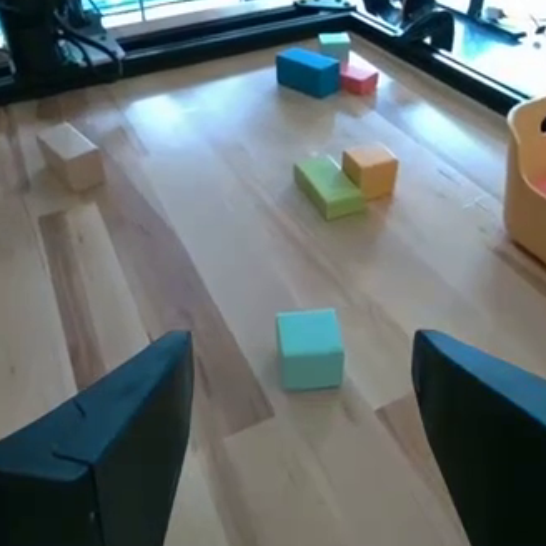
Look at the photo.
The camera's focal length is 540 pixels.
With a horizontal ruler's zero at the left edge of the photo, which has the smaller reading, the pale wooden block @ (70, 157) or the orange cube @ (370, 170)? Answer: the pale wooden block
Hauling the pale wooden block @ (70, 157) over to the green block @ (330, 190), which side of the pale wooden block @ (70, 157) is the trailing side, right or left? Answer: left
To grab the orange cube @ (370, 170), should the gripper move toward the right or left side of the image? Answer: right
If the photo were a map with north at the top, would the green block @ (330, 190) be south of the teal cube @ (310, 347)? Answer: no
